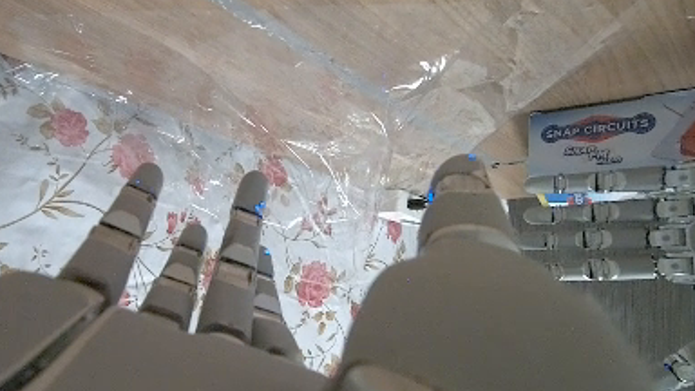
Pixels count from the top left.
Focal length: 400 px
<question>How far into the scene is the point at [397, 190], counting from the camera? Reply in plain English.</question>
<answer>Its depth is about 828 mm.</answer>
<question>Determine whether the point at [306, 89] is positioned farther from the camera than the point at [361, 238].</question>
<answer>no</answer>
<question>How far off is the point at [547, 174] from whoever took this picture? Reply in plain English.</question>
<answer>I'd estimate 473 mm.</answer>
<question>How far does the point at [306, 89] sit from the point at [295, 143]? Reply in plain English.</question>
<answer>It comes to 174 mm.</answer>
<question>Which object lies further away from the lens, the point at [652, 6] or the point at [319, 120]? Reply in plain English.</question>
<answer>The point at [319, 120], I'd say.</answer>
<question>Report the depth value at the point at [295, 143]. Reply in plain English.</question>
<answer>Roughly 617 mm from the viewpoint.</answer>
